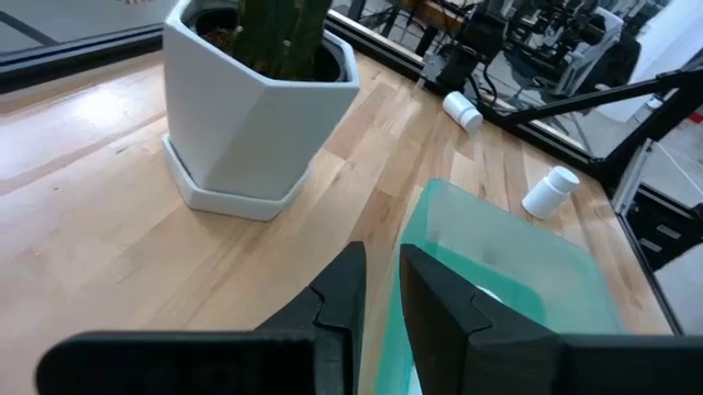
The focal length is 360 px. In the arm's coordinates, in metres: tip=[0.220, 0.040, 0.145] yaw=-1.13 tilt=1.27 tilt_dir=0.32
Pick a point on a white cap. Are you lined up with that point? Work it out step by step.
White cap: pixel (562, 179)
Where the gripper would land if lowered vertically: below the image
Offset right in the image ≈ 0.309 m
Offset up in the image ≈ 0.302 m
Image right, in the arm's axes = (cos(yaw), sin(yaw)) = (cos(-1.13), sin(-1.13)) = (0.427, -0.904)
Image up, in the arm's axes = (-sin(yaw), cos(yaw)) = (0.904, 0.427)
Move = offset right * image right + offset up * image up = 0.309 * (0.427, -0.904) + 0.302 * (0.904, 0.427) = (0.405, -0.150) m
Target = tip + move = (0.220, 0.040) + (0.405, -0.150) = (0.625, -0.110) m
Length of the move = sqrt(0.405^2 + (-0.150)^2) = 0.432 m
Lined up (within 0.02 m)? 0.432 >= 0.02, so no
